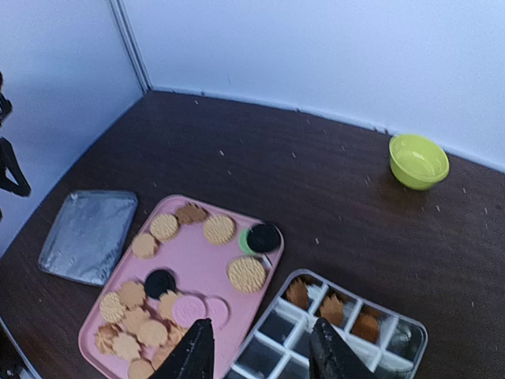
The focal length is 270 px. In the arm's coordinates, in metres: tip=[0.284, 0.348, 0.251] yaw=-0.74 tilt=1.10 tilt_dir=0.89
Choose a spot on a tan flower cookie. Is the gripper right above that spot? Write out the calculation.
Tan flower cookie: at (132, 294)
Going straight down, the gripper lands at: (282, 356)
Error right in the image: about -0.208 m
Error up in the image: about 0.078 m
Image right, in the arm's axes = (cos(yaw), sin(yaw)) = (cos(-0.74), sin(-0.74)) = (0.738, -0.674)
Image up, in the arm's axes = (-sin(yaw), cos(yaw)) = (0.674, 0.738)
Move = error right * image right + error up * image up = -0.208 * (0.738, -0.674) + 0.078 * (0.674, 0.738) = (-0.101, 0.198) m
New position = tip + move = (0.284, 0.348) + (-0.101, 0.198) = (0.183, 0.546) m
Distance to move = sqrt((-0.101)^2 + 0.198^2) = 0.222 m
Lined up (within 0.02 m)? 0.222 >= 0.02, so no
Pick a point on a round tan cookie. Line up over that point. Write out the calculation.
Round tan cookie: at (246, 272)
Going straight down, the gripper lands at: (282, 356)
Error right in the image: about -0.044 m
Error up in the image: about 0.113 m
Image right, in the arm's axes = (cos(yaw), sin(yaw)) = (cos(-0.74), sin(-0.74)) = (0.738, -0.674)
Image up, in the arm's axes = (-sin(yaw), cos(yaw)) = (0.674, 0.738)
Move = error right * image right + error up * image up = -0.044 * (0.738, -0.674) + 0.113 * (0.674, 0.738) = (0.044, 0.113) m
New position = tip + move = (0.284, 0.348) + (0.044, 0.113) = (0.328, 0.461) m
Distance to move = sqrt(0.044^2 + 0.113^2) = 0.121 m
Lined up before the move (within 0.02 m)? 0.121 >= 0.02, so no
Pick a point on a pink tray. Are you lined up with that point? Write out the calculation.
Pink tray: at (199, 264)
Going straight down, the gripper lands at: (282, 356)
Error right in the image: about -0.116 m
Error up in the image: about 0.134 m
Image right, in the arm's axes = (cos(yaw), sin(yaw)) = (cos(-0.74), sin(-0.74)) = (0.738, -0.674)
Image up, in the arm's axes = (-sin(yaw), cos(yaw)) = (0.674, 0.738)
Move = error right * image right + error up * image up = -0.116 * (0.738, -0.674) + 0.134 * (0.674, 0.738) = (0.005, 0.177) m
New position = tip + move = (0.284, 0.348) + (0.005, 0.177) = (0.289, 0.525) m
Distance to move = sqrt(0.005^2 + 0.177^2) = 0.177 m
Lined up (within 0.02 m)? 0.177 >= 0.02, so no
